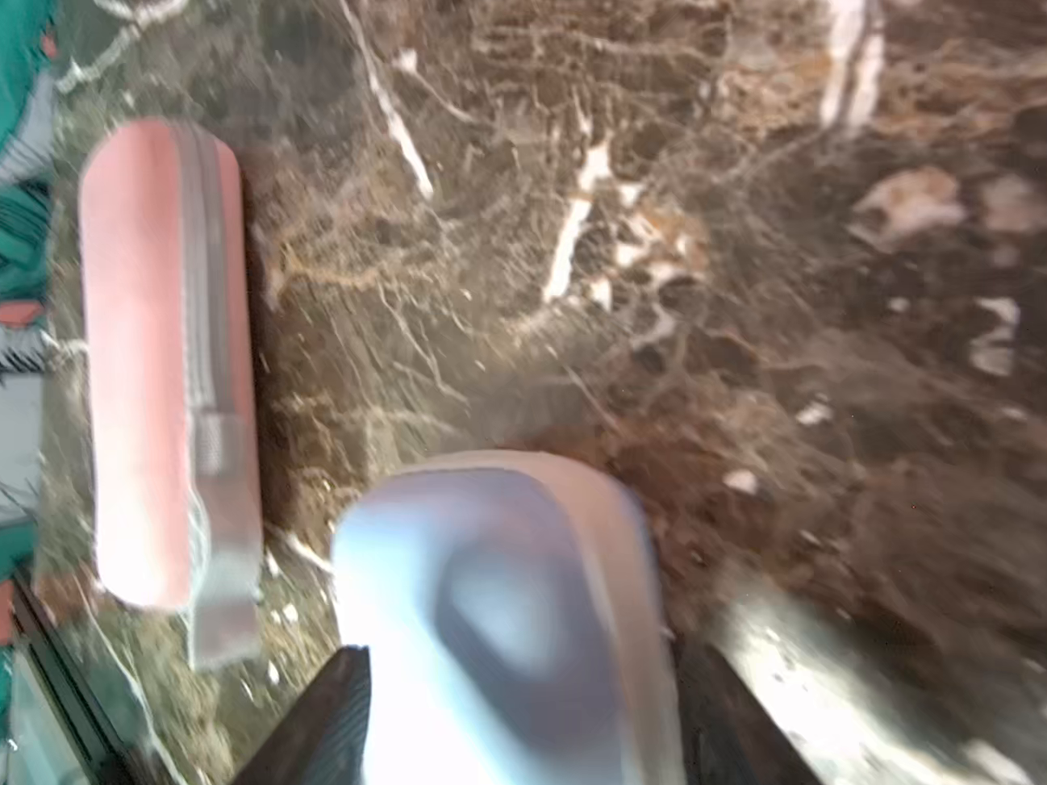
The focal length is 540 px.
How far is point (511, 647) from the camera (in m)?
0.098
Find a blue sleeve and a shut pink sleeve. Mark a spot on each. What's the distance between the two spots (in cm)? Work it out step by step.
Blue sleeve: pixel (510, 593), depth ≈ 10.0 cm
Shut pink sleeve: pixel (140, 358), depth ≈ 19.6 cm
Difference in the image plane ≈ 14.2 cm
Depth difference = 19.6 − 10.0 = 9.6 cm
Distance = √(difference in the image plane² + depth difference²) = √(14.2² + 9.6²) = 17.1 cm
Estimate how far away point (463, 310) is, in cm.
16.4
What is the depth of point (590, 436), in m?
0.141
